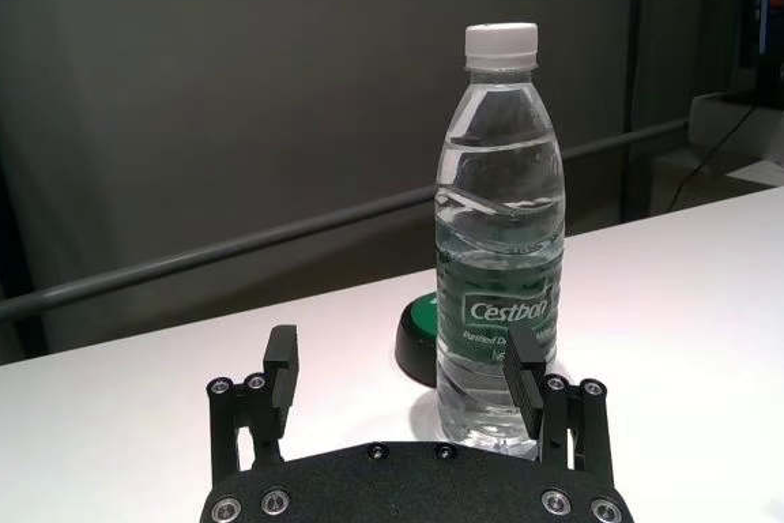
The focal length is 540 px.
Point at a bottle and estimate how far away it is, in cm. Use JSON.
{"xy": [501, 196], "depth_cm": 24.0}
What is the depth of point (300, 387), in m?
0.36
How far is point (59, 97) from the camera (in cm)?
71.9
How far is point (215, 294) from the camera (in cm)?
92.3
